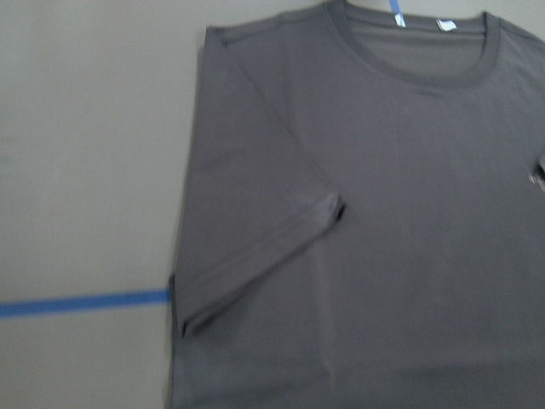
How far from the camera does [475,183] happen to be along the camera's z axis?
0.356 meters

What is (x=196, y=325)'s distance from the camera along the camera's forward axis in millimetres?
273

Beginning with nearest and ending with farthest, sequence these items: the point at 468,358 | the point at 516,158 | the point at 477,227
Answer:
the point at 468,358
the point at 477,227
the point at 516,158

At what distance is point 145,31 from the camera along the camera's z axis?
364 millimetres

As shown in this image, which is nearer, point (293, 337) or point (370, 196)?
point (293, 337)

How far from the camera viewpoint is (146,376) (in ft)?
0.848

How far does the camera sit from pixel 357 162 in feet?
1.130

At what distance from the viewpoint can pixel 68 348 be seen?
25.8 centimetres

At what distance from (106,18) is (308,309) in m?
0.314

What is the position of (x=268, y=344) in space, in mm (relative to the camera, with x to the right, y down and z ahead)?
(-3, 96, 277)

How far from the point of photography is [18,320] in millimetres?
259

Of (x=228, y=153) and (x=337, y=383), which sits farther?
(x=228, y=153)

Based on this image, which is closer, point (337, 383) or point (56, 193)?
point (337, 383)

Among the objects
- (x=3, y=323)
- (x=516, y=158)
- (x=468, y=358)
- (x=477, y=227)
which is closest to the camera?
(x=3, y=323)

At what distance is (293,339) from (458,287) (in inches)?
5.54

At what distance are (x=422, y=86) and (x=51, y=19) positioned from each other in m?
0.351

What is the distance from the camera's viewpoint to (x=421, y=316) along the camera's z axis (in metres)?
0.301

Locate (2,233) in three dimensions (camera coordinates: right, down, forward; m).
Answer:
(-0.190, 0.019, 0.278)

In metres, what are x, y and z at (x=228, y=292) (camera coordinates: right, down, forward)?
(-0.032, 0.062, 0.285)

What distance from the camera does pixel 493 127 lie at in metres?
0.385

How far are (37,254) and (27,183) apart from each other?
0.056 metres

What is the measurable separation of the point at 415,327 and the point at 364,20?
0.307 m

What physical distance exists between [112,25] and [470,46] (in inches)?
14.27
